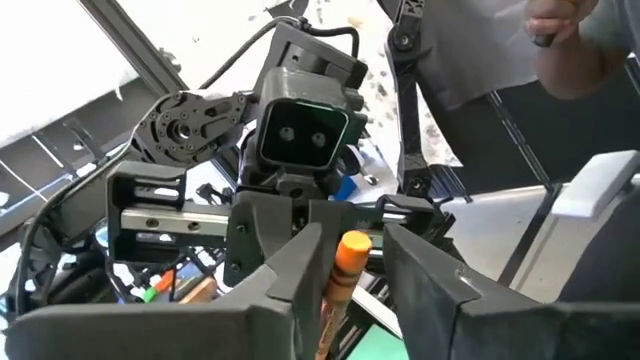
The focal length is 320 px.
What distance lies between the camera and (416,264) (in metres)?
0.08

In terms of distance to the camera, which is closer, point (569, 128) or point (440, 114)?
point (569, 128)

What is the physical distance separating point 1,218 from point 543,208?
3868 millimetres

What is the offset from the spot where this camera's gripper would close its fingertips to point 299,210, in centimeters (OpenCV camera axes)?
(-2.4, -0.3, 8.1)

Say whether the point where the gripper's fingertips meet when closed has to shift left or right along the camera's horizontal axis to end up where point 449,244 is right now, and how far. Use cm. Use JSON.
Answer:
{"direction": "right", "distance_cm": 23.9}

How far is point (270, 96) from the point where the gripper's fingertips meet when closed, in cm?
10.8

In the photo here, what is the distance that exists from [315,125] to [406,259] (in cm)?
12.5

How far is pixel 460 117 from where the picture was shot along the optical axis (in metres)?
2.03

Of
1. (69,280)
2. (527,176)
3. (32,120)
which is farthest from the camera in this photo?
(32,120)

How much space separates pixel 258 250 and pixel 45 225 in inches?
10.39

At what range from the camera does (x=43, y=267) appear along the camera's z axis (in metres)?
0.31

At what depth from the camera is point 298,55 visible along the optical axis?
26.0 centimetres

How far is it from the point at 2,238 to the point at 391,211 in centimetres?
343.9

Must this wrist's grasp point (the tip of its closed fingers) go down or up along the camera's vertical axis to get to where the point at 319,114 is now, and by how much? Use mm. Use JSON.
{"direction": "up", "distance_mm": 59}

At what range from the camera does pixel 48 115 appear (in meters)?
2.46

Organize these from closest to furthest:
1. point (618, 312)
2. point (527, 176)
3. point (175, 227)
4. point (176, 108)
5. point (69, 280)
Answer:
point (618, 312), point (175, 227), point (176, 108), point (69, 280), point (527, 176)

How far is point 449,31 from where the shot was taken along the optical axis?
1750 millimetres

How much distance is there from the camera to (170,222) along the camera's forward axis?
187mm

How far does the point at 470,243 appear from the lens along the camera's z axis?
2050 millimetres

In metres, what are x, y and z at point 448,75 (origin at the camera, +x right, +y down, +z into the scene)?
(0.744, -0.637, 1.908)

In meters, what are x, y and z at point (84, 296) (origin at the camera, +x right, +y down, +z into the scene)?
(-0.238, 0.113, 0.320)

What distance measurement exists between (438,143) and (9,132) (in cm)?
312.7

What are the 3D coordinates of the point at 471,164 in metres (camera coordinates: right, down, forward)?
(1.014, -0.127, 2.202)

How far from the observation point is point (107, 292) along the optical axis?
343 millimetres

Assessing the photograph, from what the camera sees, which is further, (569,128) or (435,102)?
(435,102)

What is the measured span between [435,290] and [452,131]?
7.410 ft

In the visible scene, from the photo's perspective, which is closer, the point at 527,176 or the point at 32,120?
the point at 527,176
